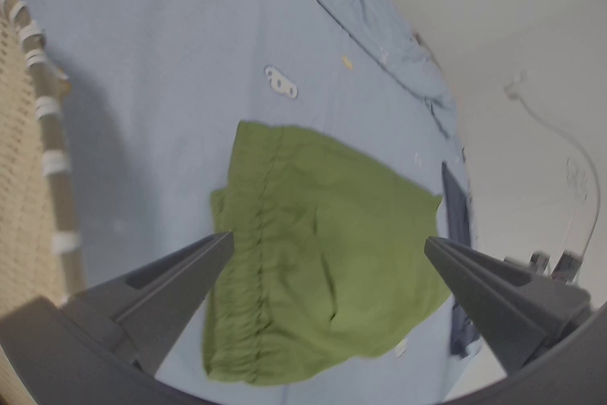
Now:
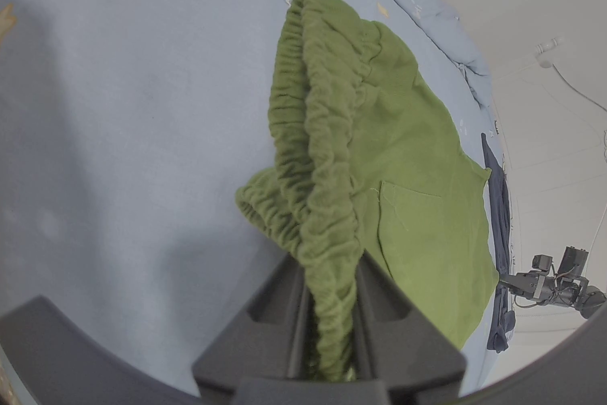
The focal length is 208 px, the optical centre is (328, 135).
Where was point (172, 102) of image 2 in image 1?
[194, 157]
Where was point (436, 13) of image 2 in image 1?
[402, 57]
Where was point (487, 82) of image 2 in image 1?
[453, 114]
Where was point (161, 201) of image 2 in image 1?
[189, 214]
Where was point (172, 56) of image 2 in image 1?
[192, 126]
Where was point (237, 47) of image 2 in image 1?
[231, 117]
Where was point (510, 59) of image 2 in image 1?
[480, 91]
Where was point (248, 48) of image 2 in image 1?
[239, 118]
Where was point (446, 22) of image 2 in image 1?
[412, 64]
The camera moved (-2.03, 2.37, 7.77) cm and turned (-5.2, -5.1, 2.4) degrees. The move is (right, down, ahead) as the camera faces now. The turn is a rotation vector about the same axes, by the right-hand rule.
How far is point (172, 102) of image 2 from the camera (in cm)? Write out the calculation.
In image 1: (194, 157)
Lens distortion: too large to triangulate
Depth by eye ≈ 8.6 cm
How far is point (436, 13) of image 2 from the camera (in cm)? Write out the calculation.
In image 1: (402, 57)
Lens distortion: too large to triangulate
Depth by eye ≈ 45.2 cm
